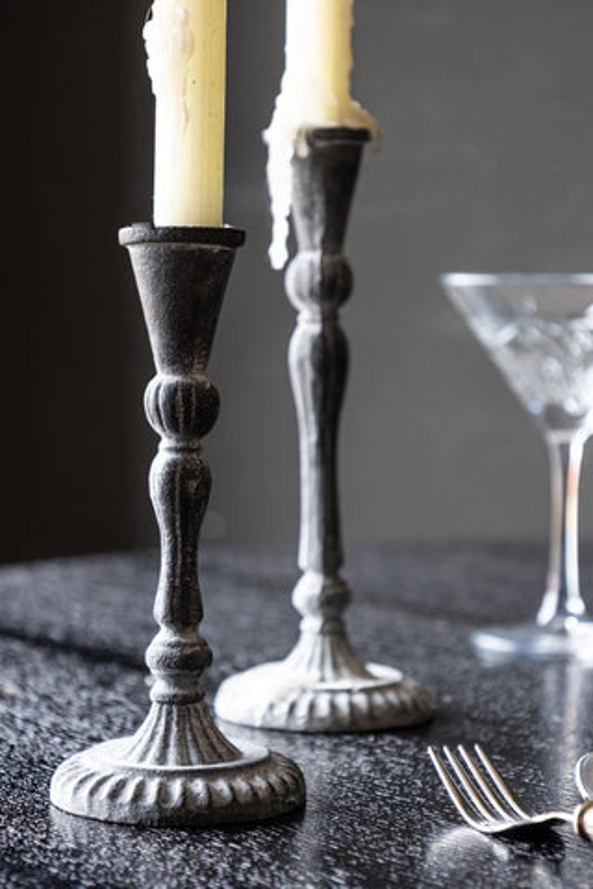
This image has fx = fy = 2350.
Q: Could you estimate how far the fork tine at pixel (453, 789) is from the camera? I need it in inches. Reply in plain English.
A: It's roughly 32.3 inches from the lens.
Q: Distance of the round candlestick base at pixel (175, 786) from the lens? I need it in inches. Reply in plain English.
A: That's 31.1 inches.
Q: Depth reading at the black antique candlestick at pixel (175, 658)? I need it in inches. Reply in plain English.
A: Somewhere near 31.7 inches.
